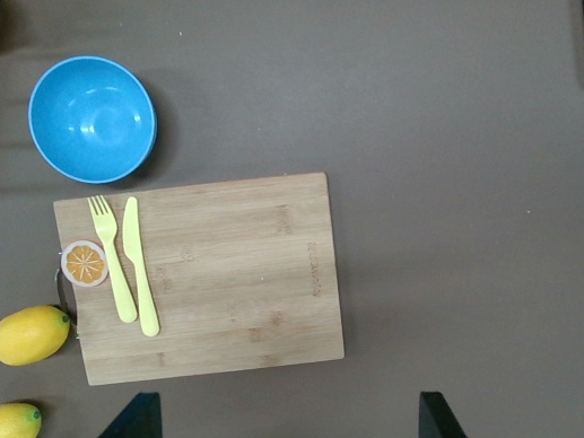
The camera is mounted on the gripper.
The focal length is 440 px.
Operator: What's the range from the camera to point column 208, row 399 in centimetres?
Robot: 57.4 centimetres
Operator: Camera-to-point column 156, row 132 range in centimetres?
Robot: 50.2 centimetres
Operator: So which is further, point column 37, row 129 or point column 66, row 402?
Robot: Point column 66, row 402
